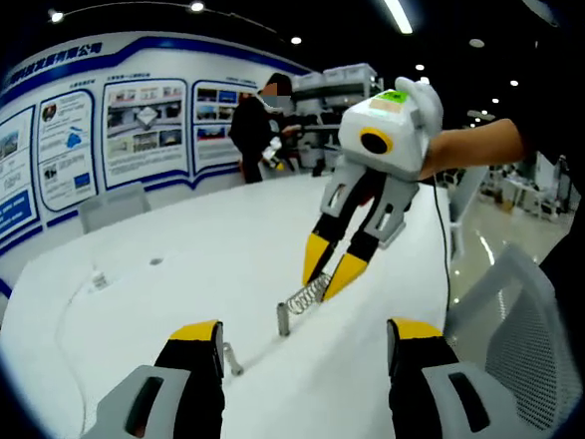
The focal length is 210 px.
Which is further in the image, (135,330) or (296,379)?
(135,330)

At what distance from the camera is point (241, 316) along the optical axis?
1.010ft

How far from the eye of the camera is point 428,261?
16.73 inches

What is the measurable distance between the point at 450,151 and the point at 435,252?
14.63 inches

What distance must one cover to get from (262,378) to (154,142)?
88.46 inches

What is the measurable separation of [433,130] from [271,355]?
1.003ft

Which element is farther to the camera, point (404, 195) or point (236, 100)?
point (236, 100)

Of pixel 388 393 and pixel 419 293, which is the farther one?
pixel 419 293

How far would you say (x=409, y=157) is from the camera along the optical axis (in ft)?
0.458

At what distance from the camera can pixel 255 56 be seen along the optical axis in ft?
7.467

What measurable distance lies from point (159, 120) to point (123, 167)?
598 millimetres

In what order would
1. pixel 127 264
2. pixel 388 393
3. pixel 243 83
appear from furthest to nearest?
1. pixel 243 83
2. pixel 127 264
3. pixel 388 393

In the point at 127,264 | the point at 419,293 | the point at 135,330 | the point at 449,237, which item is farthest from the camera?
the point at 449,237

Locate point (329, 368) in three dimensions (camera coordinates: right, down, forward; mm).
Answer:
(44, 186, 214)

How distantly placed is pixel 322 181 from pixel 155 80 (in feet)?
6.532

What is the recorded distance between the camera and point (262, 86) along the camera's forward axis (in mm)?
2540

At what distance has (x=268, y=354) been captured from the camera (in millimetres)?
239

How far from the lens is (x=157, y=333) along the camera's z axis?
251 millimetres

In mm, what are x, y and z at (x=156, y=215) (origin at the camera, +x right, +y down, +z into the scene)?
(-626, -24, 832)

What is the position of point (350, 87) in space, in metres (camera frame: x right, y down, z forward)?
(0.687, -1.620, 2.151)

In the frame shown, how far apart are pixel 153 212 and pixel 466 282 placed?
6.790ft

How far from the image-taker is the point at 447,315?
10.47 inches

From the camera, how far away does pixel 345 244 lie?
0.535m
